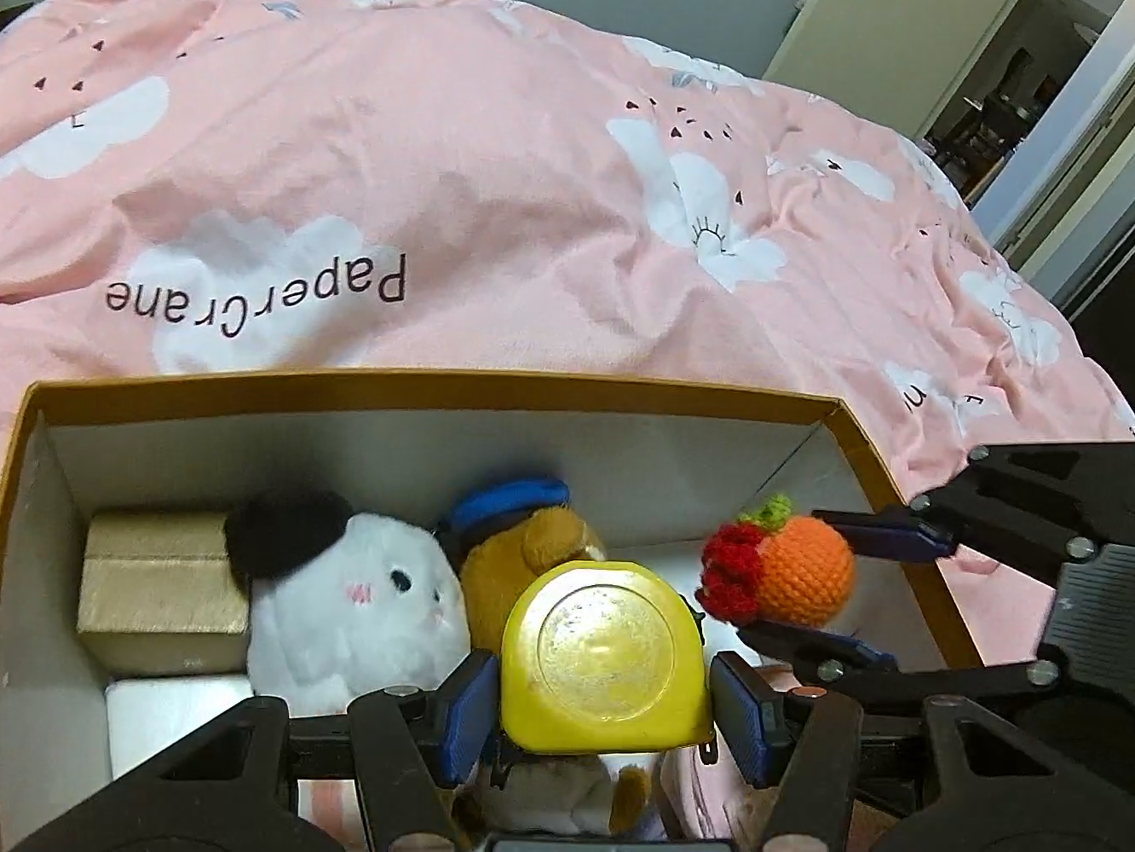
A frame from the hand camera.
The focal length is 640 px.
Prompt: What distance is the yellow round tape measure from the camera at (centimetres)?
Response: approximately 14.3 cm

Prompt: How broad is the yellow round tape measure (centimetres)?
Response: approximately 4.7 cm

